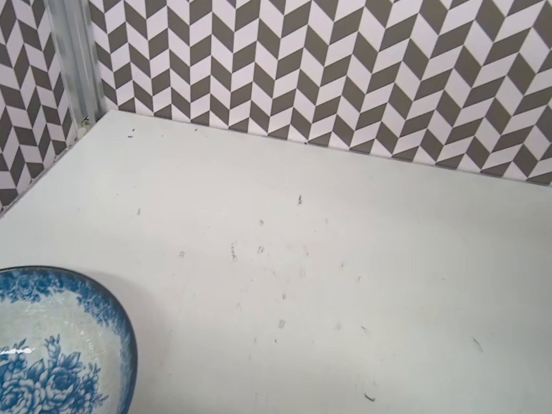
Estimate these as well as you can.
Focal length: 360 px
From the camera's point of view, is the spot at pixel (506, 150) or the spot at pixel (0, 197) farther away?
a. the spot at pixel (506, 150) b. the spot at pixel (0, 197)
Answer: a
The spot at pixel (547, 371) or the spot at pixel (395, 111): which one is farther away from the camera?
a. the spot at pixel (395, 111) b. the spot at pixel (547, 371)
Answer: a
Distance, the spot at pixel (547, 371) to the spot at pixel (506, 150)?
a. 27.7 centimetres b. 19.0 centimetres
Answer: a
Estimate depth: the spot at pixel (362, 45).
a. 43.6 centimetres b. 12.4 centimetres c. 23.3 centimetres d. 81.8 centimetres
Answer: a
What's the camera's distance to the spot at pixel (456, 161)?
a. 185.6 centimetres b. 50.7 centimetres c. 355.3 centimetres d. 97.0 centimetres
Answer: b
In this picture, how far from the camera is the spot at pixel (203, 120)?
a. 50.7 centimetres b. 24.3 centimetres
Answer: a
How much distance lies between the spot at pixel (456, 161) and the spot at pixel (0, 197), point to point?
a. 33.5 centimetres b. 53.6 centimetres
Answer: b
